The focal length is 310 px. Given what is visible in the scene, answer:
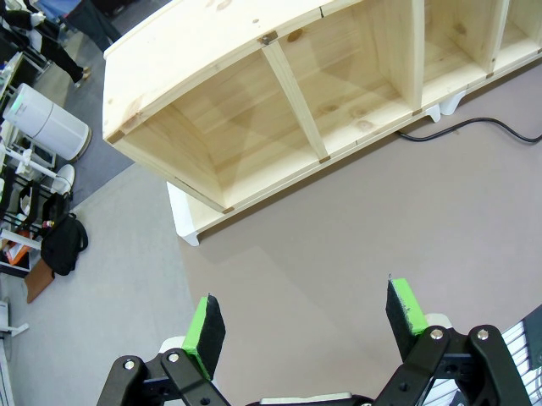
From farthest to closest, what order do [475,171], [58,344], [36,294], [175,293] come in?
[36,294] > [58,344] > [175,293] > [475,171]

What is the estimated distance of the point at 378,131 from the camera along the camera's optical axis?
0.485 m

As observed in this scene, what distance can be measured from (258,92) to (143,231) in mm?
1526

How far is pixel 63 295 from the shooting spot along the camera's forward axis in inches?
77.38

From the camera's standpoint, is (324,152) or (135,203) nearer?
(324,152)

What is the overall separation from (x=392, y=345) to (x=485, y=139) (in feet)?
1.344

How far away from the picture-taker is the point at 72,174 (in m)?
2.328

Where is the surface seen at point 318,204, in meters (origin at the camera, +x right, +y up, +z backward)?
(0.087, 0.006, -0.552)

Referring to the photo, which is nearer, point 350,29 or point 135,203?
point 350,29

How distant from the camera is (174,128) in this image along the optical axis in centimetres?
46.9

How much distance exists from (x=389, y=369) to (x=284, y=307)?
208 millimetres

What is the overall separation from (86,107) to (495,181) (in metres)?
3.402

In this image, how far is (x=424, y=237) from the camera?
0.465 meters

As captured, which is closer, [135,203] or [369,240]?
[369,240]

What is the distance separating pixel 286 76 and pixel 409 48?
0.188 metres

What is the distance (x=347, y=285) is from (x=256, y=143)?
11.87 inches

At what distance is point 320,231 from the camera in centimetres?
53.5

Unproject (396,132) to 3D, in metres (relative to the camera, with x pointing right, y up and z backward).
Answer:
(0.240, 0.143, -0.539)

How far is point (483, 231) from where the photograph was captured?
0.428 metres

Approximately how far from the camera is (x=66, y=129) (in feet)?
7.227

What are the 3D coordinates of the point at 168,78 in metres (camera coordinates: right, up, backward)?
(-0.106, 0.134, -0.287)

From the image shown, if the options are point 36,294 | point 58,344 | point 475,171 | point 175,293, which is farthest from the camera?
point 36,294

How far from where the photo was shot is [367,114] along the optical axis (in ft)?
1.630
